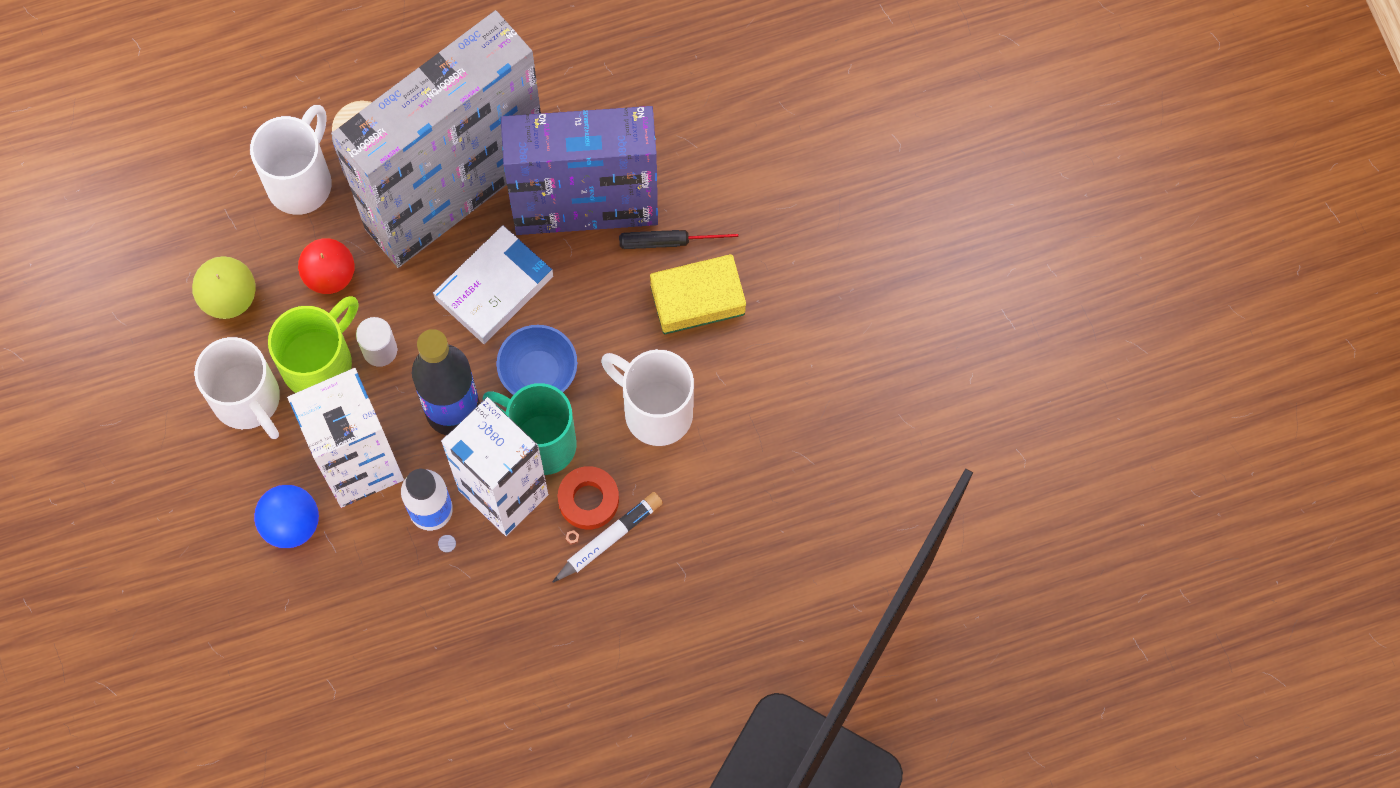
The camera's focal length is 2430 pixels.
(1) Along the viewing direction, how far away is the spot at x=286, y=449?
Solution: 2.61 m
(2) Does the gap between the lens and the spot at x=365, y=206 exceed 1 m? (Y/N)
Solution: Y
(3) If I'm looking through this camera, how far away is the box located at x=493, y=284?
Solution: 2.64 m
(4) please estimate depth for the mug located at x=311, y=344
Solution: 2.64 m
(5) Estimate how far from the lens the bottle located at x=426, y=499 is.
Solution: 2.50 m
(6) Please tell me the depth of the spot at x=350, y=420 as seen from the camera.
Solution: 2.41 m
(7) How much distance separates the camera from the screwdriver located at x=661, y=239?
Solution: 2.67 m
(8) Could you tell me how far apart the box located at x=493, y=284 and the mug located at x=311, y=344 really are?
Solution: 0.21 m
